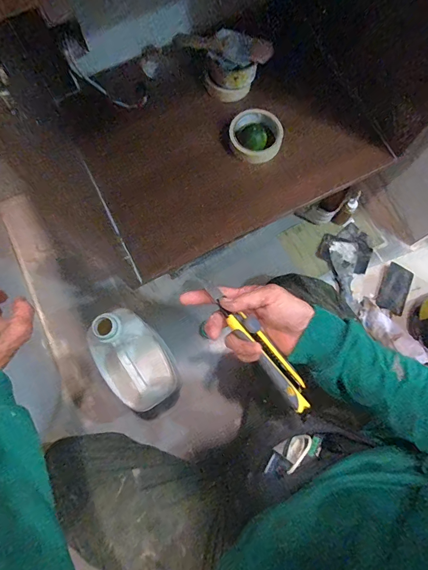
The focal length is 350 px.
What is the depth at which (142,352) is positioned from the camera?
0.607m

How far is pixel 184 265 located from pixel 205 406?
0.330 metres

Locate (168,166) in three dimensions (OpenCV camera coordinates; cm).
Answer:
(-10.1, -26.4, 77.1)

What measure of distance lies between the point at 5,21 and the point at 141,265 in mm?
484

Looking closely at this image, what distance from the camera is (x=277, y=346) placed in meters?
0.425

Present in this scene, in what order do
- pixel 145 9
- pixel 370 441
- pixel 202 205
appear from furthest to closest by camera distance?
1. pixel 202 205
2. pixel 145 9
3. pixel 370 441

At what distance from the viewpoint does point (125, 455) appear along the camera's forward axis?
541 millimetres

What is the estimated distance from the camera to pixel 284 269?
0.875 meters

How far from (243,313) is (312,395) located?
0.160 m

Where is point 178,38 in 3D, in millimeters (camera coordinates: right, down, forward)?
(-63, -436, 611)

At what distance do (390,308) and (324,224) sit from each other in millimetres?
257

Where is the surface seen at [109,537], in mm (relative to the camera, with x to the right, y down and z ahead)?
(-149, 360, 492)

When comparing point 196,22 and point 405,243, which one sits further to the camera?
point 405,243

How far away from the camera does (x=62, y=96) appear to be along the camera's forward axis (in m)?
0.644

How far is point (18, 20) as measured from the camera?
0.558m

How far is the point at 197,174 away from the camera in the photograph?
31.20 inches

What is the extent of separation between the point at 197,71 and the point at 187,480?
712 millimetres

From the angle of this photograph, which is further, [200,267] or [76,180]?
[200,267]

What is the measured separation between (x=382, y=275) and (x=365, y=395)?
0.520 meters

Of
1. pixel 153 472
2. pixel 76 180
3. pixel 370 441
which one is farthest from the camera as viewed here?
pixel 76 180

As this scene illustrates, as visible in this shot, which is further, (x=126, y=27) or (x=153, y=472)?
(x=126, y=27)

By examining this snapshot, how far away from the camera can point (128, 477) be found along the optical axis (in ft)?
1.706

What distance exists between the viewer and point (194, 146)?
0.761 meters
